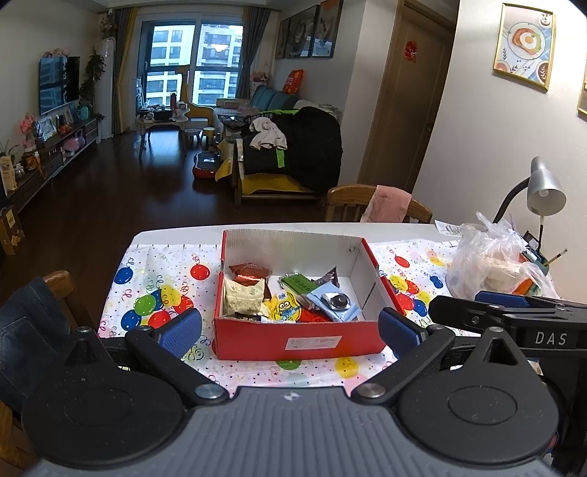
The surface at x=250, y=39 and the surface at x=376, y=178: which one is nearer to the camera?
(1) the surface at x=376, y=178 (2) the surface at x=250, y=39
=> 1
The surface at x=259, y=315 and the surface at x=218, y=240: which one is nearer to the camera?
(1) the surface at x=218, y=240 (2) the surface at x=259, y=315
=> 2
The surface at x=282, y=192 and the surface at x=200, y=98: which one is nearer to the camera?
(1) the surface at x=200, y=98 (2) the surface at x=282, y=192
=> 2
Say whether the surface at x=408, y=328 is located less than 0.2 ft from the camera that shot this.
(1) No (2) Yes
=> 1
Checking: how far is the surface at x=250, y=39 from the surface at x=259, y=315?
(1) 8.9 ft (2) 15.7 ft
=> 2
Give the 3D distance separating the surface at x=282, y=192 and the surface at x=218, y=240.
(1) 5.5 ft (2) 1.8 ft (3) 2.7 ft (4) 3.8 ft
=> 1
